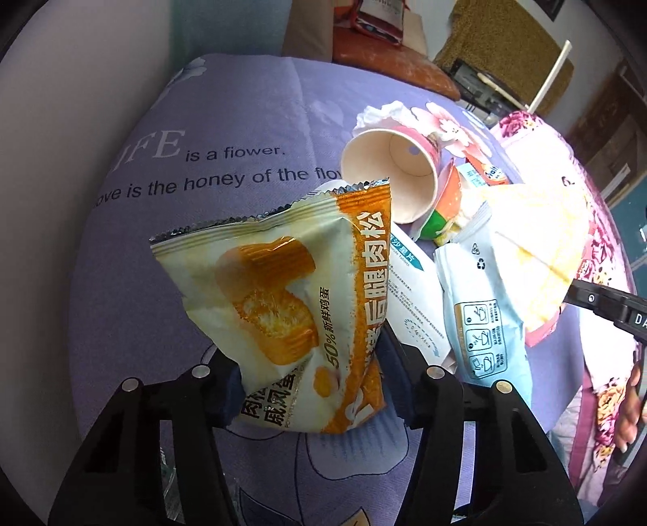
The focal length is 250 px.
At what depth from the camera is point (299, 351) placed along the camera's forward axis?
0.088m

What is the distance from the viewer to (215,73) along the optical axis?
9.71 inches

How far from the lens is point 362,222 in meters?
0.080

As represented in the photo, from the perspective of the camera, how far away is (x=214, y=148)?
0.190 m

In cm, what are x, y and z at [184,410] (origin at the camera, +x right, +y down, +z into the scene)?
(-3.8, 4.3, 5.5)

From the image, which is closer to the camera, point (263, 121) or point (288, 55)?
point (263, 121)

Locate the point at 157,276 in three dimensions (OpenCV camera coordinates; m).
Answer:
(-0.101, 0.009, 0.135)

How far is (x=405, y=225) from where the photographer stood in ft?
0.633

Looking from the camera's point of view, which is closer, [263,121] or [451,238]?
[451,238]

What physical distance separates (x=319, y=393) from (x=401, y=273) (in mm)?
86

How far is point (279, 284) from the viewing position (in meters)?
0.082

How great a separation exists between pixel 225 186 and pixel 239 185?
0.037ft

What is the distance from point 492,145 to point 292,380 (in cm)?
51.8

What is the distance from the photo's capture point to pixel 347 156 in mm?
169

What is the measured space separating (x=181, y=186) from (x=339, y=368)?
170 millimetres

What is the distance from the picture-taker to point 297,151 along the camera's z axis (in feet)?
0.678

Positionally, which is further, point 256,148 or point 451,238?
point 256,148

